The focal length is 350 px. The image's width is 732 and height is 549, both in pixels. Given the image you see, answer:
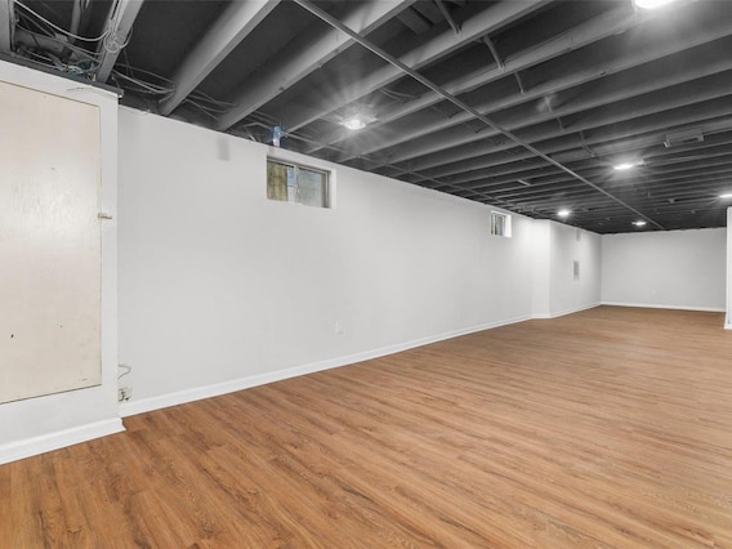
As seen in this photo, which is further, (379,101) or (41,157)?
(379,101)

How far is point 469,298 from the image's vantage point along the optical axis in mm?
6916

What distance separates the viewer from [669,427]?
267 cm

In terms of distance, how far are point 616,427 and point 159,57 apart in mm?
4623

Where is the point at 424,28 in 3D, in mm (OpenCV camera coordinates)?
(403, -1668, 2375)

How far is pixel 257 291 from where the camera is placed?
3912 mm

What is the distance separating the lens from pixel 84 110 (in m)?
2.70

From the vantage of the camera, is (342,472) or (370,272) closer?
(342,472)

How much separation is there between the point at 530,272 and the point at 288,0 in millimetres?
8340

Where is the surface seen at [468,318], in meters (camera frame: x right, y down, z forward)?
(2.04, 0.88, 6.89)

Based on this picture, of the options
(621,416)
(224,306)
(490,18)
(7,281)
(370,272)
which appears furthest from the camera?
(370,272)

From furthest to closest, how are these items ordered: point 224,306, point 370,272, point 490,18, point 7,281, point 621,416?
point 370,272
point 224,306
point 621,416
point 7,281
point 490,18

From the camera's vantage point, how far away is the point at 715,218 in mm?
8949

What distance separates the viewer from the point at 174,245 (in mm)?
3372

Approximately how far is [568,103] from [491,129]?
76cm

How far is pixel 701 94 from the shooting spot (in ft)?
9.16

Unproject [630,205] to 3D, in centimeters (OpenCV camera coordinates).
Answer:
(586, -152, 751)

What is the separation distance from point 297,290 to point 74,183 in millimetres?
2230

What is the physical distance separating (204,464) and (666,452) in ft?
10.0

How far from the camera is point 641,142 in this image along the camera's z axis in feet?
12.6

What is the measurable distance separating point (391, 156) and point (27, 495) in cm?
450

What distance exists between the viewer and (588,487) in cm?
193
